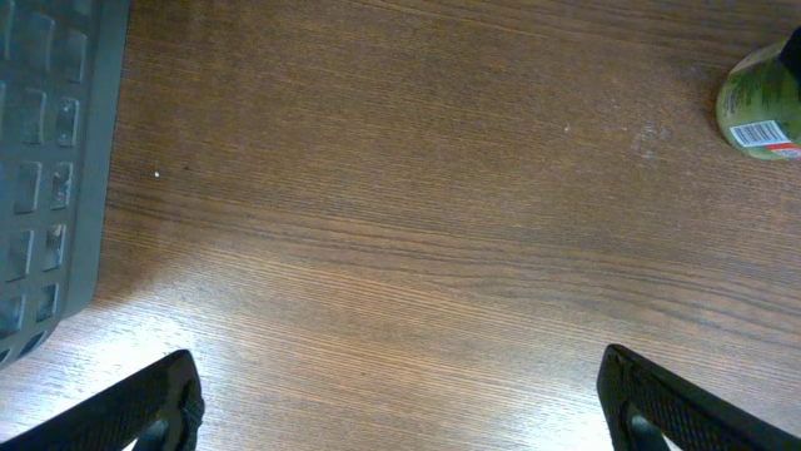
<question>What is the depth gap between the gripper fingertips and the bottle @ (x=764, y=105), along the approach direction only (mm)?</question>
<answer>145</answer>
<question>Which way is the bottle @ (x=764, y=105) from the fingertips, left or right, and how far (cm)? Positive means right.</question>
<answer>+18.8</answer>
